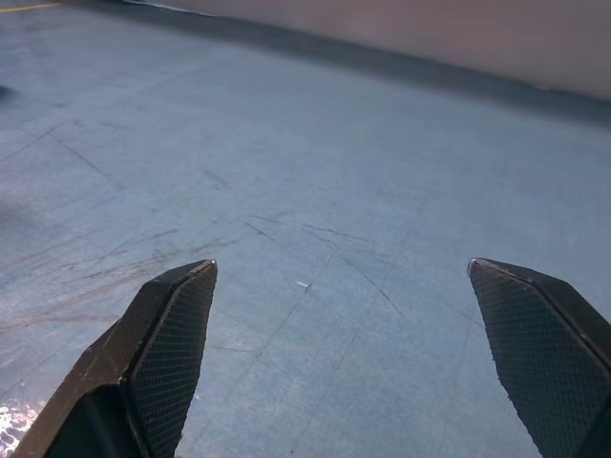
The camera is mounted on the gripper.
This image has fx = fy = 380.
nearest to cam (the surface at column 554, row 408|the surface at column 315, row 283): The surface at column 554, row 408.
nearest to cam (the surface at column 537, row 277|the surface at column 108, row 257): The surface at column 537, row 277.
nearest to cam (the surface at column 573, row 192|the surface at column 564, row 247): The surface at column 564, row 247.
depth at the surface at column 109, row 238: 8.4 inches.
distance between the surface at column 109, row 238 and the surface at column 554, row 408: 8.4 inches.
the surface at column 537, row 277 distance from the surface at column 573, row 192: 10.1 inches.
